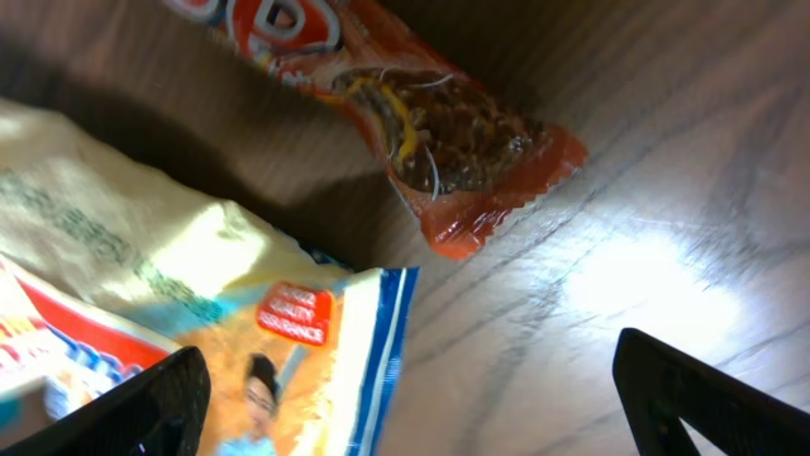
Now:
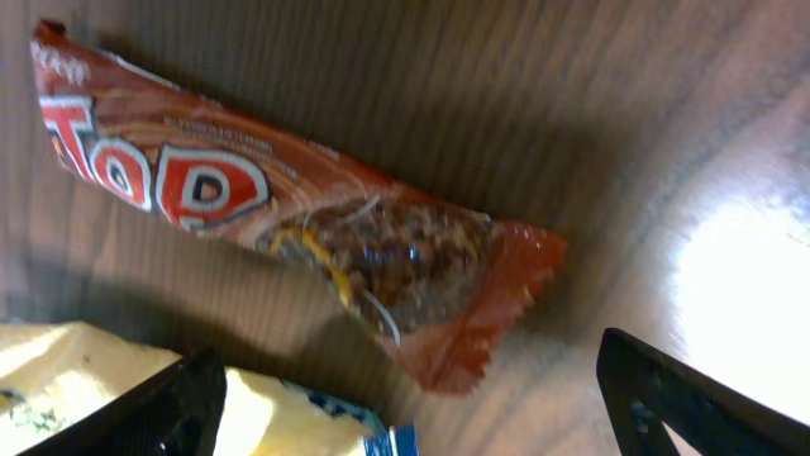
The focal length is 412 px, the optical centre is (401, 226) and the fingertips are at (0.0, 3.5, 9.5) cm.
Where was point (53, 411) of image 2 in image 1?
[43, 187]
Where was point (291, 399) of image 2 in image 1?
[284, 241]
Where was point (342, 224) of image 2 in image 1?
[419, 88]
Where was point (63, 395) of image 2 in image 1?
[57, 180]
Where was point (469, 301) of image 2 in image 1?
[501, 181]
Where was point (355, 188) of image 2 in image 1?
[425, 62]
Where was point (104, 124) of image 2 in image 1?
out of view
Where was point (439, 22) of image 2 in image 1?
out of view
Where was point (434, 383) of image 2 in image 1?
[442, 240]
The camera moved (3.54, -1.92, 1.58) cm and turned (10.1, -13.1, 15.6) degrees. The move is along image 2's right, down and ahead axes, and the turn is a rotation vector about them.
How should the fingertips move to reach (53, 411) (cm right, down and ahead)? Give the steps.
In image 1: (43, 187)
Lens distortion: small
Without the rotation = (43, 187) rotated by (-10.1, 13.1, -15.6) degrees = (189, 333)
Disparity in x = 189 - 53 = 136 px
Pixels from centre = 189 - 401 = -212 px
Depth = (focal length * move right - pixels from centre * move ahead) / disparity = (412 * 3.54 - (-212) * 1.58) / 136 = (1458.48 - (-334.96)) / 136 = 1793.44 / 136 = 13.2 cm
Right of the camera: about -11.3 cm
Down from the camera: about 6.0 cm
From the fingertips = (right, down, depth) - fingertips = (-11.3, 6.0, 13.2) - (0.0, 3.5, 9.5) = (-11.3, 2.5, 3.7) cm
Between the fingers? no
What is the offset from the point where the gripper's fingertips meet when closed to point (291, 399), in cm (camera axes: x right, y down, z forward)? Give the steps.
In image 1: (284, 241)
Lens distortion: small
Without the rotation = (284, 241) rotated by (-10.1, 13.1, -15.6) degrees = (397, 331)
Disparity in x = 397 - 291 = 106 px
Pixels from centre = 397 - 401 = -4 px
Depth = (focal length * move right - pixels from centre * move ahead) / disparity = (412 * 3.54 - (-4) * 1.58) / 106 = (1458.48 - (-6.32)) / 106 = 1464.8 / 106 = 13.8 cm
Right of the camera = (x - centre x) * depth / focal length = (291 - 401) * 13.8 / 412 = -3.7 cm
Down from the camera = (y - centre y) * depth / focal length = (399 - 226) * 13.8 / 412 = 5.8 cm
From the fingertips = (right, down, depth) - fingertips = (-3.7, 5.8, 13.8) - (0.0, 3.5, 9.5) = (-3.7, 2.3, 4.3) cm
Between the fingers? no
